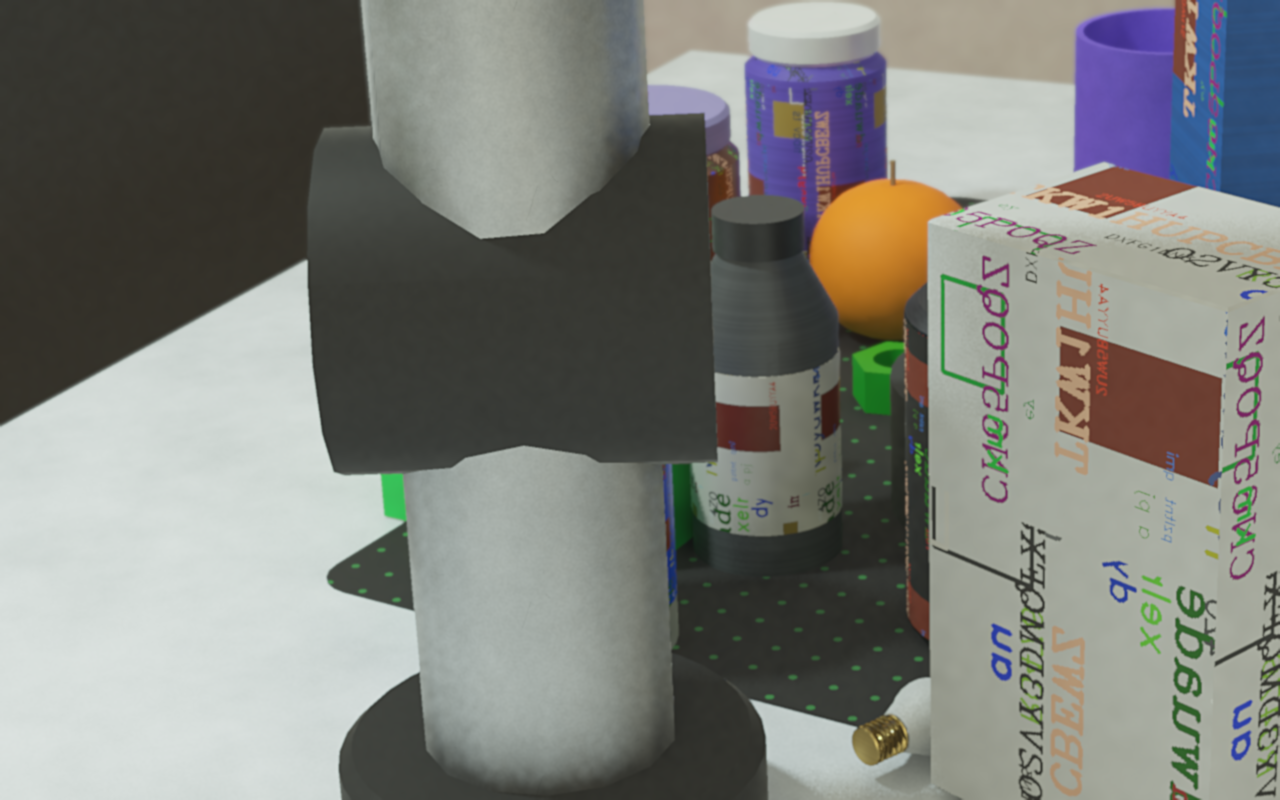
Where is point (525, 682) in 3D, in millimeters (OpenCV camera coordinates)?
(-29, 72, 682)

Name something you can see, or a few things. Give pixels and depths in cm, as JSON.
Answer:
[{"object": "jar", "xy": [815, 104], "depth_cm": 111.8}]

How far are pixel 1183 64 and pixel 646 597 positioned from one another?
0.793 ft

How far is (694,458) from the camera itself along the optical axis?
66.3 centimetres

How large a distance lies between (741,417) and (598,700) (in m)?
0.197

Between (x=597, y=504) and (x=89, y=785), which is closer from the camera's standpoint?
(x=597, y=504)

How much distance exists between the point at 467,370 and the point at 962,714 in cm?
18.8

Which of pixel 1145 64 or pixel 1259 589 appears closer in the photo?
pixel 1259 589

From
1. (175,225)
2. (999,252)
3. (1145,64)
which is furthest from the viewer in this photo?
(175,225)

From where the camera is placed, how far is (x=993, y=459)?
699 millimetres

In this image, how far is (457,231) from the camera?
637mm

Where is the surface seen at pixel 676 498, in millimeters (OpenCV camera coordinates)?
(12, 33, 902)

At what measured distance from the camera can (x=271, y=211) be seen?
4.629ft

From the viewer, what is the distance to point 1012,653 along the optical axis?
714 millimetres

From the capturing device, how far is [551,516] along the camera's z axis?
66.5 cm

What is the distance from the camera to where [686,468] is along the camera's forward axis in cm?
90.5

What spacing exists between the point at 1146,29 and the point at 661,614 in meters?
0.510

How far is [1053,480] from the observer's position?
68.3 centimetres
